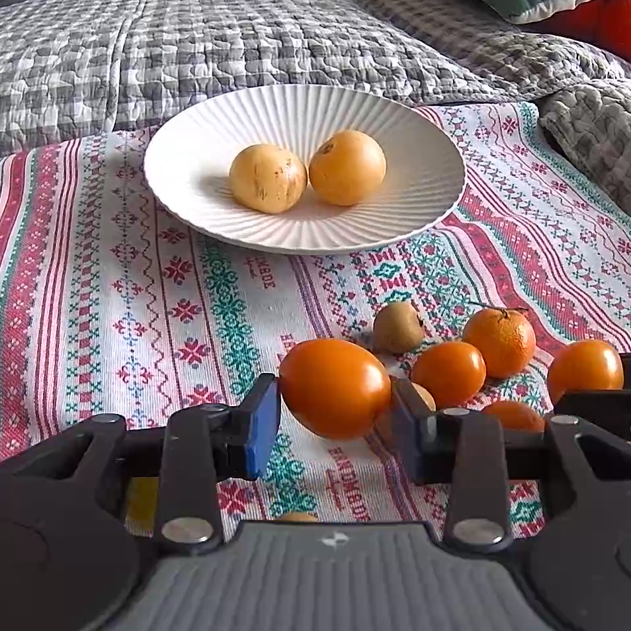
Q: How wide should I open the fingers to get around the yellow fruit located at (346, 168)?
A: around 2.0 inches
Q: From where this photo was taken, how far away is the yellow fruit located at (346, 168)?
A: around 12.0 inches
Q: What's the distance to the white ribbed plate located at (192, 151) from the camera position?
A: around 12.8 inches
